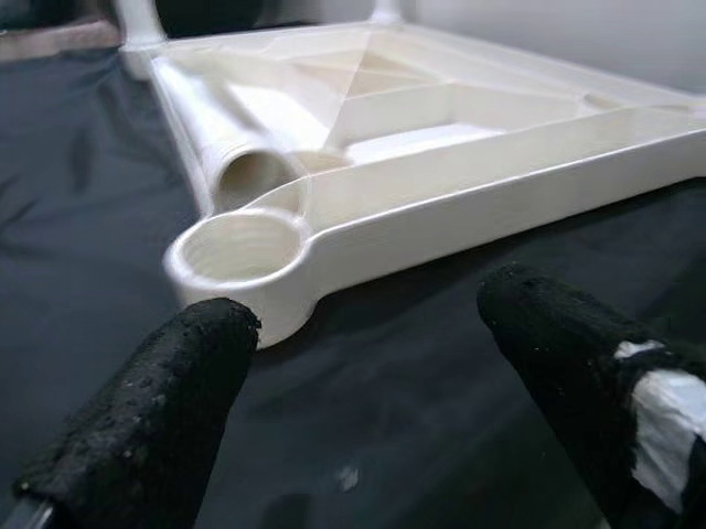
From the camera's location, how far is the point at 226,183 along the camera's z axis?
8.79 inches

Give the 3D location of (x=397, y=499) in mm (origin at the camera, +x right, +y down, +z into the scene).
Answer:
(12, 72, 137)

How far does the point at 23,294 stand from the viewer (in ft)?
0.68

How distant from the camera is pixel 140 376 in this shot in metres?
0.07

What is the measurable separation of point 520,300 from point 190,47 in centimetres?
53.8

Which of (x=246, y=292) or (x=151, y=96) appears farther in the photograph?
(x=151, y=96)

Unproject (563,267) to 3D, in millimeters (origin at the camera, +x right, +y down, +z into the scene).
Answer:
(101, 1, 223)

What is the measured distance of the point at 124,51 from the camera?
50.9 cm

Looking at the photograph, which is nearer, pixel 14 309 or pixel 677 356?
pixel 677 356

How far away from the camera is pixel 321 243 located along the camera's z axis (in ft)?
0.61

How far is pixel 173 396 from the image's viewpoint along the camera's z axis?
0.216 ft

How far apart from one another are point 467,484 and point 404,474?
0.80 inches

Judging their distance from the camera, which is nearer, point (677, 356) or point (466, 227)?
point (677, 356)

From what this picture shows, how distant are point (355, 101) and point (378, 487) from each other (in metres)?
0.28

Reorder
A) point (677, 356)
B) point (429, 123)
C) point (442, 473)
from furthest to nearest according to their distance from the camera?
point (429, 123) > point (442, 473) > point (677, 356)

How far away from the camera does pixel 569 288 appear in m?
0.08

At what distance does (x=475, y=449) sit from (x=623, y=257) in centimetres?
14.0

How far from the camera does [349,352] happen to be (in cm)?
18.0

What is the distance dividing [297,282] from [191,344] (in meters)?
0.10

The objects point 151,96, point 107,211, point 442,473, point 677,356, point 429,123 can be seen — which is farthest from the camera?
point 151,96

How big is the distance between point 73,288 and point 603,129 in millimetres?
311

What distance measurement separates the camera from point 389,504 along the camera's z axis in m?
0.14

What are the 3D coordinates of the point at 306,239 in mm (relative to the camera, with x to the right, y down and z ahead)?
(-21, -10, 179)
